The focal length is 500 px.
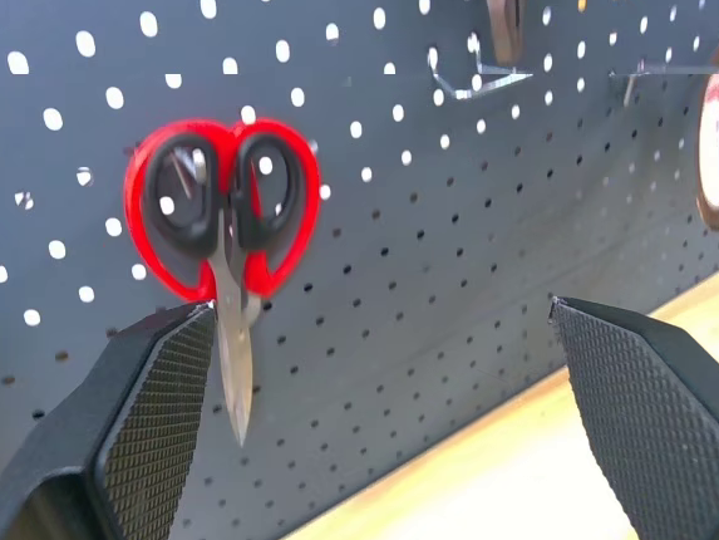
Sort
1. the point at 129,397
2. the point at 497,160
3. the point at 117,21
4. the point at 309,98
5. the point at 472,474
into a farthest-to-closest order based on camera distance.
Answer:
the point at 472,474 > the point at 497,160 > the point at 309,98 > the point at 117,21 > the point at 129,397

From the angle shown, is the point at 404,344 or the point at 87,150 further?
the point at 404,344

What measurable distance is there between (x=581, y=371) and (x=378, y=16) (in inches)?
6.71

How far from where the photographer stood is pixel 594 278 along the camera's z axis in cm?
35.8

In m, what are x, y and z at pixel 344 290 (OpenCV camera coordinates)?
(-0.008, 0.011, 0.256)

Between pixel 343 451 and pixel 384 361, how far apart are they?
6.9cm

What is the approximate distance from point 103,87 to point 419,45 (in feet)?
0.43

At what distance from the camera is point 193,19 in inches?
6.88

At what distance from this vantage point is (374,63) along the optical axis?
0.21 m

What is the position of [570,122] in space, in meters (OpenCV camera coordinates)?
(0.119, -0.083, 0.280)

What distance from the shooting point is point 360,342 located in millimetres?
282

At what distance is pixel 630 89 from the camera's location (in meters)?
0.29

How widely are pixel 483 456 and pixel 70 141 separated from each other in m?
0.31

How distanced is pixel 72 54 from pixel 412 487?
0.31m

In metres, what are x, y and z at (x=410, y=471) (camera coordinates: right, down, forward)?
(0.035, 0.140, 0.341)

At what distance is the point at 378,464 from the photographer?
13.40 inches

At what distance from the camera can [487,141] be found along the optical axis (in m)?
0.26

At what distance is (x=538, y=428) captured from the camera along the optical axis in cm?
34.9

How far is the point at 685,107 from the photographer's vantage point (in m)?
0.32

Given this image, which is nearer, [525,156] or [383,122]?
[383,122]

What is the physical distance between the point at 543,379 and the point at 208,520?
25.9cm

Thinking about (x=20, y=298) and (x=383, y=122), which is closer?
(x=20, y=298)

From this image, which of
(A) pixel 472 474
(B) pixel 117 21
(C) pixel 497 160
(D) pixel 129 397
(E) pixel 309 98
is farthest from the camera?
(A) pixel 472 474
